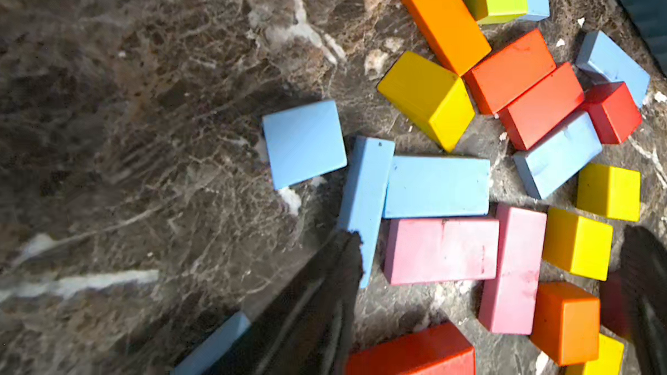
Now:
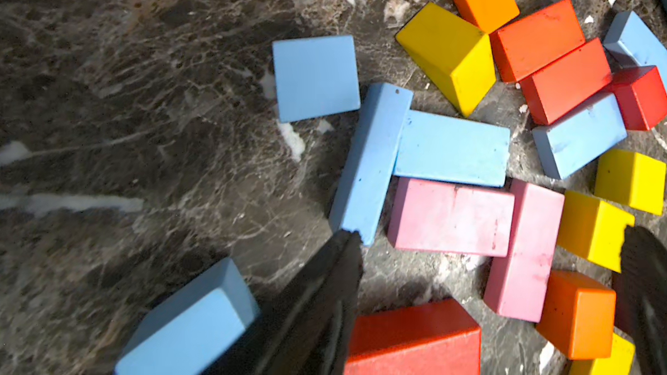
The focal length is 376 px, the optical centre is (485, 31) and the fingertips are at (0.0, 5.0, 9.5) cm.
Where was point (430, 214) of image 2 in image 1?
[421, 249]
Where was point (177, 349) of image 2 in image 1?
out of view
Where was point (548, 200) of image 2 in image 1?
[530, 221]
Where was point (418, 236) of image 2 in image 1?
[411, 271]
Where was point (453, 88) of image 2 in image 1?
[433, 131]
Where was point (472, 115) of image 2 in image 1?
[454, 150]
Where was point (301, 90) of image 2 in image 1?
[289, 152]
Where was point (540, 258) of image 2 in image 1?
[527, 275]
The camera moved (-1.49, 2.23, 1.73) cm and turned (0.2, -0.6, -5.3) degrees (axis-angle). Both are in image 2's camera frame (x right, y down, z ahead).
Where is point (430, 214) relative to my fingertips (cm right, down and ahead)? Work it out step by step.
Same point in image 1: (421, 249)
Lens distortion: small, but non-square pixels can throw off triangulation
Estimated depth ≈ 17.5 cm
Right of the camera ≈ -2.5 cm
Down from the camera ≈ 8.0 cm
Offset = (right, down, depth) - fingertips = (-2.5, 8.0, 17.5) - (0.0, 5.0, 9.5) = (-2.5, 3.0, 8.0) cm
Between the fingers? no
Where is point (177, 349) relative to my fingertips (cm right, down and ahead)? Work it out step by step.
Same point in image 1: out of view, so can't triangulate
Estimated depth ≈ 11.7 cm
Right of the camera ≈ -9.6 cm
Down from the camera ≈ 9.3 cm
Offset = (right, down, depth) - fingertips = (-9.6, 9.3, 11.7) - (0.0, 5.0, 9.5) = (-9.6, 4.3, 2.2) cm
Between the fingers? no
